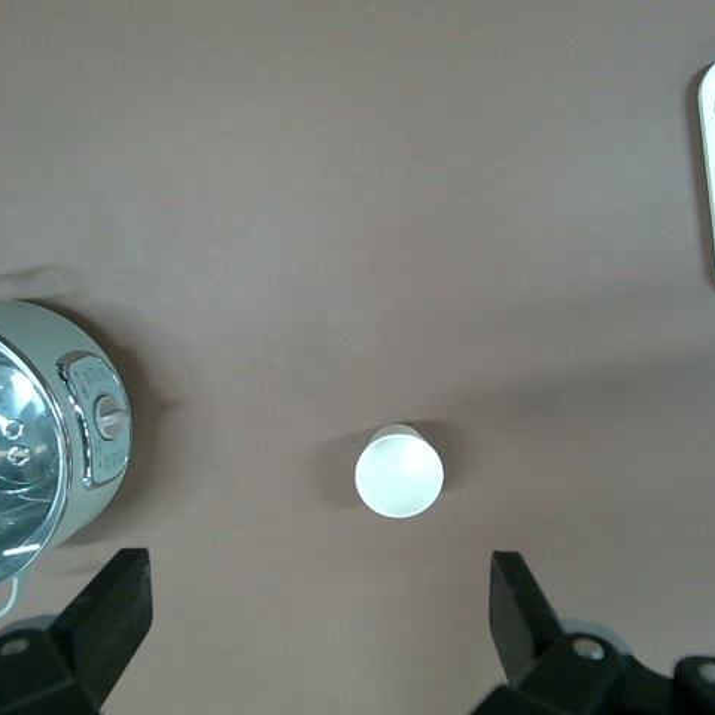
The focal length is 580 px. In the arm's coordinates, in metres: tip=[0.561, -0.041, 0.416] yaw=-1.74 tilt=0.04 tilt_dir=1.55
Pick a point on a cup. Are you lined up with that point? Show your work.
Cup: pixel (399, 469)
Going straight down, the gripper lands at: (363, 386)
Offset right in the image ≈ 0.032 m
Offset up in the image ≈ -0.063 m
Image right, in the arm's axes = (cos(yaw), sin(yaw)) = (cos(-1.74), sin(-1.74)) = (-0.168, -0.986)
Image up, in the arm's axes = (-sin(yaw), cos(yaw)) = (0.986, -0.168)
Move = offset right × image right + offset up × image up = 0.032 × (-0.168, -0.986) + (-0.063) × (0.986, -0.168) = (-0.067, -0.021) m
Goal = tip + move = (0.561, -0.041) + (-0.067, -0.021) = (0.494, -0.062) m
Distance to move = √((-0.067)² + (-0.021)²) = 0.070 m
Lined up (within 0.02 m)? 0.070 ≥ 0.02, so no
